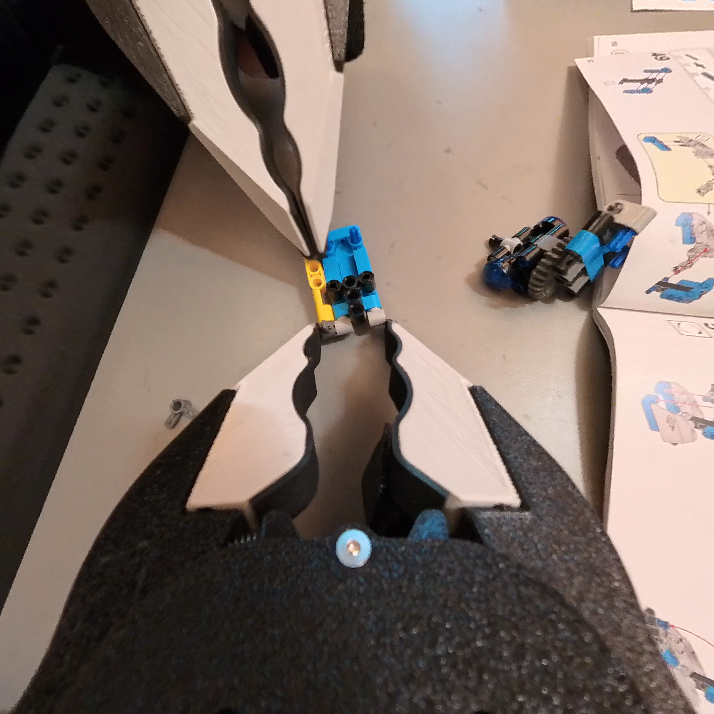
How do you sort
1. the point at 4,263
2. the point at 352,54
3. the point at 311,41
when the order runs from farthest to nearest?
the point at 4,263
the point at 352,54
the point at 311,41

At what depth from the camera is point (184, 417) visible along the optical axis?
0.510 ft

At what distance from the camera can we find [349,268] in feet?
0.516

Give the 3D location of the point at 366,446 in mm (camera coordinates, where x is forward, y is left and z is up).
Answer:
(141, -4, -42)

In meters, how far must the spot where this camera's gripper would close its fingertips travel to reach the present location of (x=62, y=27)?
0.296

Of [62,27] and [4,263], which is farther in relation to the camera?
[62,27]

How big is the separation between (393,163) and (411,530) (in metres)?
0.200

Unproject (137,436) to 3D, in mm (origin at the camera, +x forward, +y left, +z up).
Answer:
(156, 114, -42)

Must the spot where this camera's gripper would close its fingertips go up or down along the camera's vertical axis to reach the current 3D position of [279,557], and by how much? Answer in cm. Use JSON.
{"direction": "down", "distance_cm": 4.9}

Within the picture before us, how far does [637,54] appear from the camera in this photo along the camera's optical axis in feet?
0.573

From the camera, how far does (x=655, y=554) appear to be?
0.366 feet

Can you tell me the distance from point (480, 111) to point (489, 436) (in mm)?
209

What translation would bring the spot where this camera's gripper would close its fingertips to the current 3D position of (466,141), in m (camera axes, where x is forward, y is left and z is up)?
(0.029, -0.067, 0.115)

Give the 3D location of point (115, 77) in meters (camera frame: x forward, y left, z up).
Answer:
(0.200, 0.161, 0.187)

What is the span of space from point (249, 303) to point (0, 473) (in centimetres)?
14.1

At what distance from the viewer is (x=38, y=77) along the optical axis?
0.693 feet

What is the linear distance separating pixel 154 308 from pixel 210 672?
18.4 centimetres

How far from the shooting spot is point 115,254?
0.580ft

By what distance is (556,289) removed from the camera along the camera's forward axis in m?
0.149

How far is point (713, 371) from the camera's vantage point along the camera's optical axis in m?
0.118

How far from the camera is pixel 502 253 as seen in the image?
148 mm

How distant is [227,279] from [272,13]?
0.113 metres

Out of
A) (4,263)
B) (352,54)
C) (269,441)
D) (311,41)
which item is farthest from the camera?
(4,263)

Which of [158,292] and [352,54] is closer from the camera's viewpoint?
[352,54]

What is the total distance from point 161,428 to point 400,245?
16.1 centimetres

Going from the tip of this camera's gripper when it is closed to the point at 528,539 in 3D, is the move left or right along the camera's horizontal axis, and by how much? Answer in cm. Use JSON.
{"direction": "right", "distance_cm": 3.3}

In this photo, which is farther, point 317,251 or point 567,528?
point 317,251
